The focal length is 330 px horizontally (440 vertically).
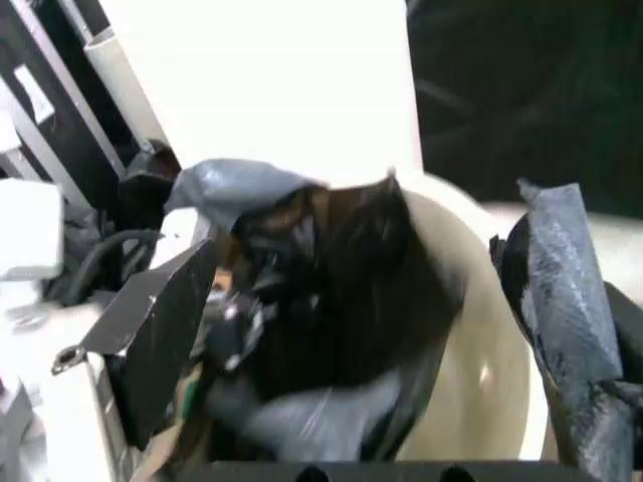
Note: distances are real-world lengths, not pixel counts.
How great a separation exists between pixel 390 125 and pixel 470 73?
0.467ft

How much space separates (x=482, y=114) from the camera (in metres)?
0.421

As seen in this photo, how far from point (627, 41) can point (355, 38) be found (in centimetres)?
30.6

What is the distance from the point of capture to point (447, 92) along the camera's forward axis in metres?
0.423

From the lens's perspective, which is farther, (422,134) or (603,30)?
(422,134)

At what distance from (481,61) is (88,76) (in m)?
1.234

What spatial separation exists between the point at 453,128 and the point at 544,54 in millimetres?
115

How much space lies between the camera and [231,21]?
0.543 metres

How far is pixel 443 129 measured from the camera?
45.0 cm

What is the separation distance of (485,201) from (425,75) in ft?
0.566

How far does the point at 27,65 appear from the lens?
94.4 centimetres

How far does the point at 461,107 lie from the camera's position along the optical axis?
427 millimetres

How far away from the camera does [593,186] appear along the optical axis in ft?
1.335

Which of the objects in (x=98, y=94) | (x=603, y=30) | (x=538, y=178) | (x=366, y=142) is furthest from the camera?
(x=98, y=94)

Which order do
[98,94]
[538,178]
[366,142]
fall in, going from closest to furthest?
[538,178], [366,142], [98,94]

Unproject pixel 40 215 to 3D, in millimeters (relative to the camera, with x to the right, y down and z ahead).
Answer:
(-190, -13, 218)

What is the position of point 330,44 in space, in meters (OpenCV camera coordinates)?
(0.018, -0.225, 0.493)

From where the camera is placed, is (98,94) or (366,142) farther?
(98,94)

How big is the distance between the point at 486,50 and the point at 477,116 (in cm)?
6.5

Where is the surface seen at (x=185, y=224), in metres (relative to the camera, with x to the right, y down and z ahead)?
(-0.098, -0.010, 0.239)

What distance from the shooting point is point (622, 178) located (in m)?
0.388

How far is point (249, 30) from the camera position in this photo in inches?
21.17

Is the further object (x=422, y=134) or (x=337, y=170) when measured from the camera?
(x=337, y=170)
